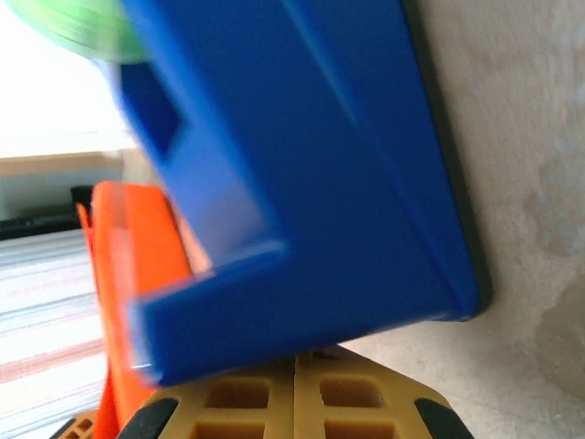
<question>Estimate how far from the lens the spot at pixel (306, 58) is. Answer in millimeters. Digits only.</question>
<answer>67</answer>
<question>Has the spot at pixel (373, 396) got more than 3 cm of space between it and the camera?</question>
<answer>Yes.</answer>
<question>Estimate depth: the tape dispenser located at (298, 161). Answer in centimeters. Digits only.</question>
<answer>6.5</answer>
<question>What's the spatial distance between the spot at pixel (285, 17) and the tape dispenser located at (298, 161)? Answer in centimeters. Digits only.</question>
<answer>2.6</answer>
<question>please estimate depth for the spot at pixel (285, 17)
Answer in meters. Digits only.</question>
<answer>0.067</answer>
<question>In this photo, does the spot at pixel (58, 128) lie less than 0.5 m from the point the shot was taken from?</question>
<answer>No.</answer>
